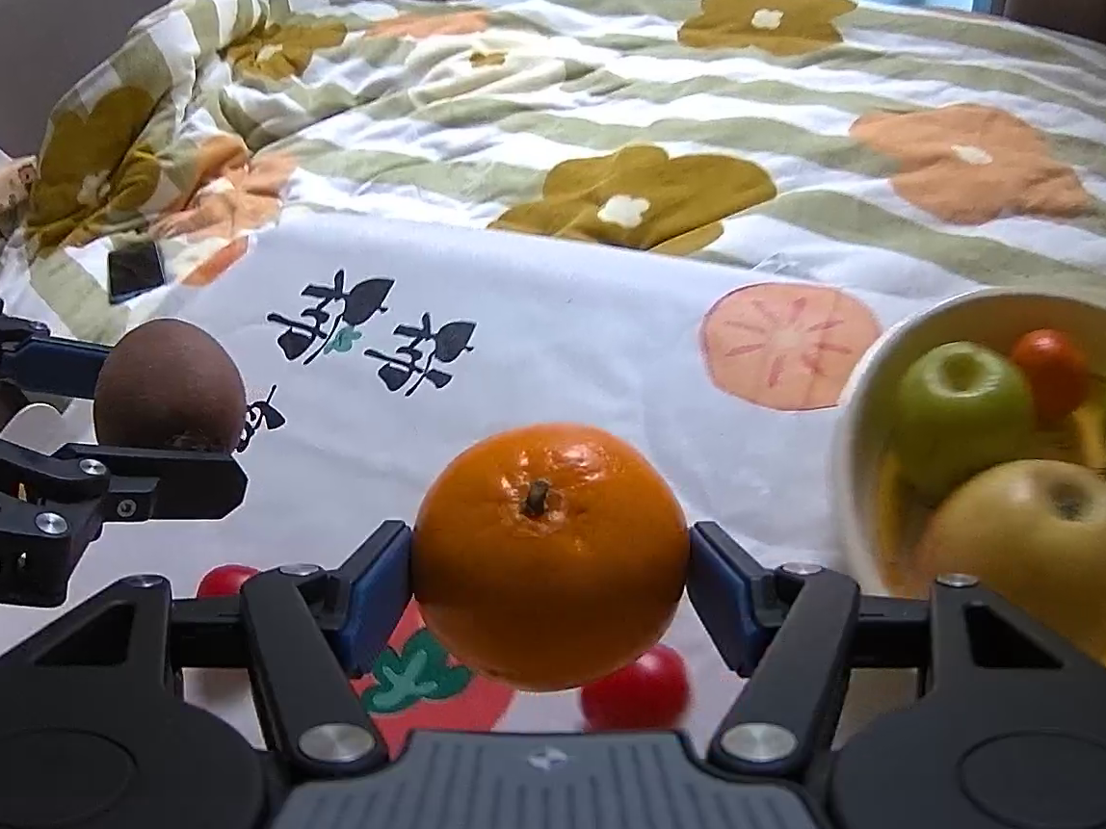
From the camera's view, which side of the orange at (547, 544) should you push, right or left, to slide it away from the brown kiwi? left
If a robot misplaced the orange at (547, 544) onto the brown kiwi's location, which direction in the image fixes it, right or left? right
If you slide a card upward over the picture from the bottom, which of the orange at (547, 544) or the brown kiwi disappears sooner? the orange
